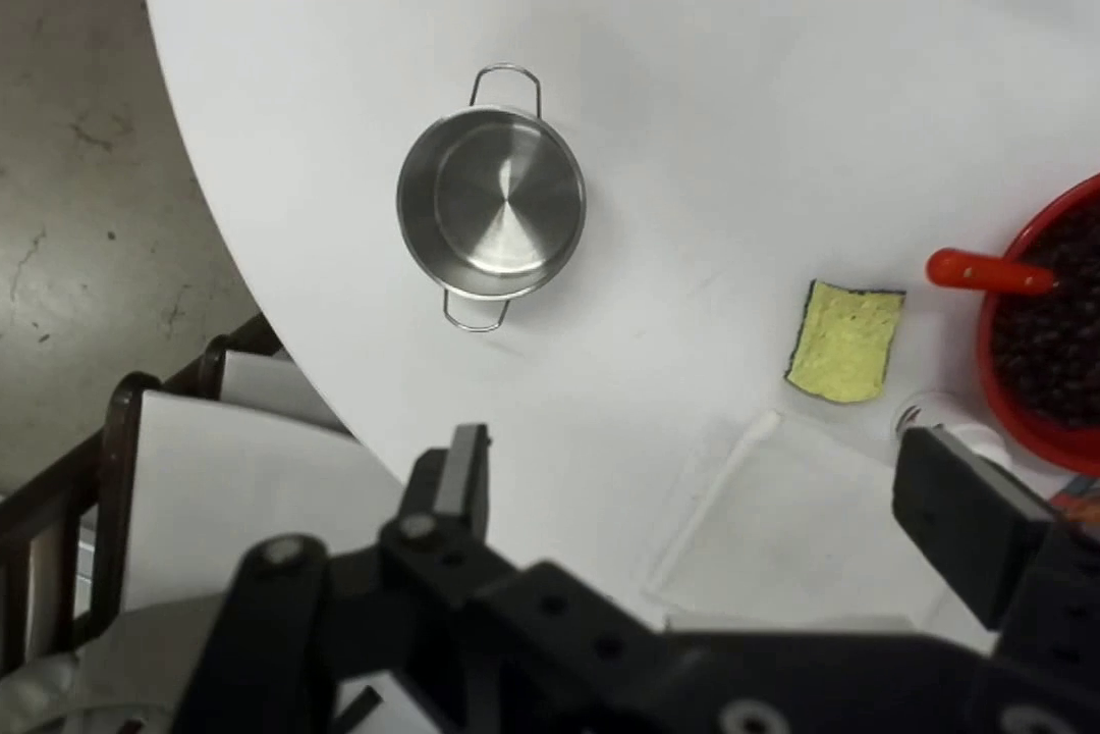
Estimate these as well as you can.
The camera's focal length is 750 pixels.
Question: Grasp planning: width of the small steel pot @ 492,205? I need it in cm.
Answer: About 10.5 centimetres.

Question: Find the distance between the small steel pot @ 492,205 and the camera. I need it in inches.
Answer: About 17.2 inches.

